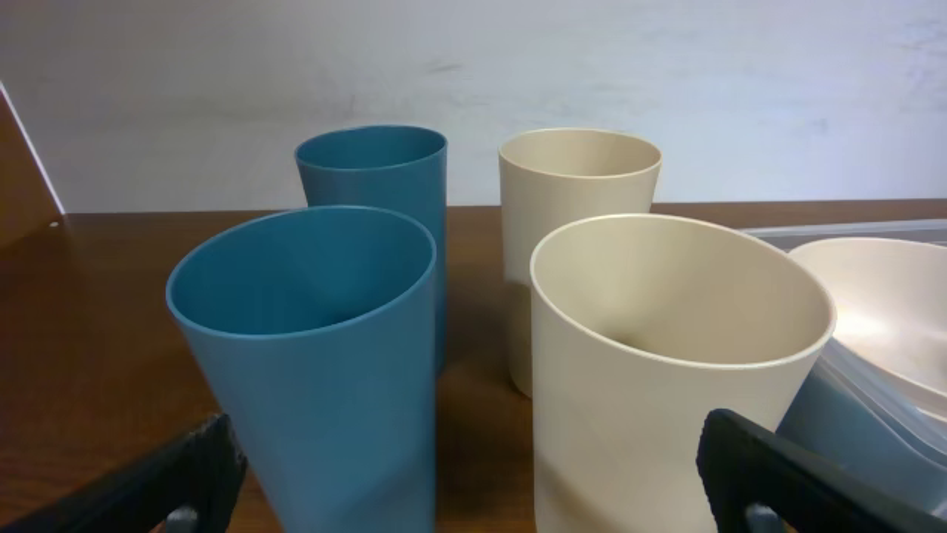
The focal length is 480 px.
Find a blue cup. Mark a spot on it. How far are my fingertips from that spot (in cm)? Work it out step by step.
Where the fingertips would meet: at (469, 437), depth ≈ 9.5 cm
Blue cup: at (301, 293), depth ≈ 20.9 cm
Forward = object depth − fingertip depth = 20.9 − 9.5 = 11.4 cm
Right of the fingertips ≈ -7.4 cm
Down from the fingertips ≈ -2.2 cm
Distance = √(forward² + right² + down²) = √(11.4² + (-7.4)² + (-2.2)²) = 13.8 cm
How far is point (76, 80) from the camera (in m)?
0.559
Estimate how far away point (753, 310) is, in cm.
16.8
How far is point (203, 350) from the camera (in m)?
0.136
